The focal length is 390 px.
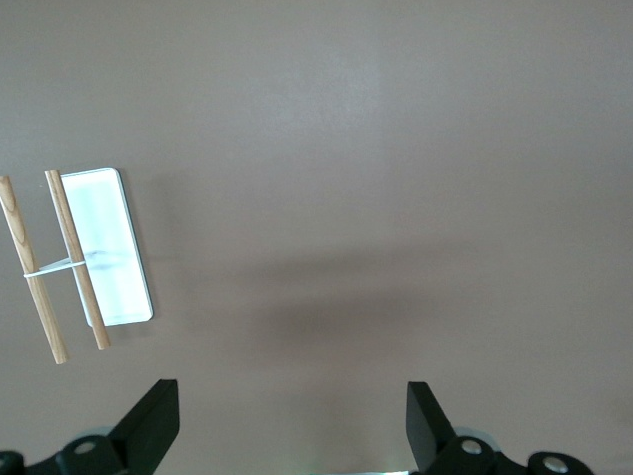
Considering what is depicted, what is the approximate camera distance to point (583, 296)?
579 millimetres

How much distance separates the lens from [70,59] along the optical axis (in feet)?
1.781

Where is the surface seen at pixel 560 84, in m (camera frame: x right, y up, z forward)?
(0.329, 0.206, 0.518)

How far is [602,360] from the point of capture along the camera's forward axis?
0.599 m

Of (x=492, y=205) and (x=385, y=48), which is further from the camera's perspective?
(x=492, y=205)

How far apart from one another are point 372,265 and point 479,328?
19.7 centimetres

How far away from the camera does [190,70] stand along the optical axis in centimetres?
53.8

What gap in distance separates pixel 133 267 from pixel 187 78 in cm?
29.4

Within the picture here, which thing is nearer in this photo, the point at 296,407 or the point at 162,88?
the point at 162,88

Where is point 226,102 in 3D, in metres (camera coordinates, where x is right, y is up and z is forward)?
(-0.126, 0.189, 0.545)

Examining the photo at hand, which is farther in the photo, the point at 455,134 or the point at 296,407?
the point at 296,407

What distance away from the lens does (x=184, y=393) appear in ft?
2.125

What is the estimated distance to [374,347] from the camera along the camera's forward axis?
613mm

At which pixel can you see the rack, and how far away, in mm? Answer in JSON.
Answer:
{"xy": [81, 258], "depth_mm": 509}

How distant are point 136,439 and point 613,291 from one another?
68.1cm

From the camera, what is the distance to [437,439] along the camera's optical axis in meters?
0.112

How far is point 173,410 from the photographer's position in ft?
0.477

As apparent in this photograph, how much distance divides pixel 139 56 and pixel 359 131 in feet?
1.057
